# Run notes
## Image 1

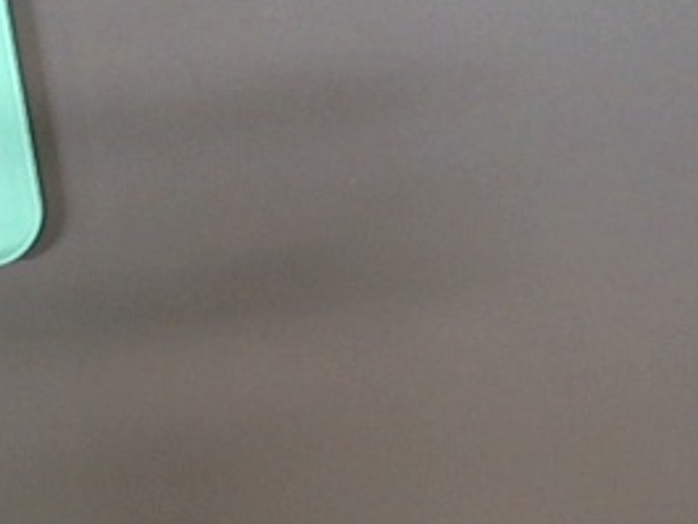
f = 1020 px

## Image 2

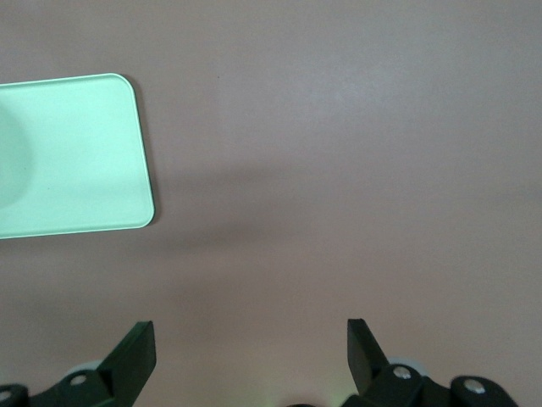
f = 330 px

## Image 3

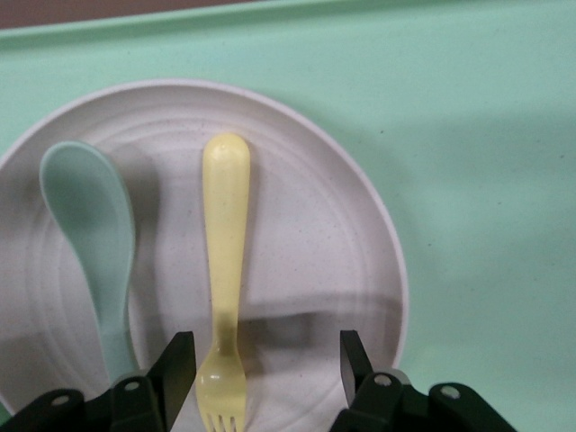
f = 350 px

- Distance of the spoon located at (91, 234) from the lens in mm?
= 155
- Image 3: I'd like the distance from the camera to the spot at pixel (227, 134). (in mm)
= 156
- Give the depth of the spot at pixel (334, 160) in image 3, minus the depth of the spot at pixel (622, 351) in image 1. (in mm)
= -455
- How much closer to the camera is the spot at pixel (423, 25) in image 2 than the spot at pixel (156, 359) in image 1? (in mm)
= 121
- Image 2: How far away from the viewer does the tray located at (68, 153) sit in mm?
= 572
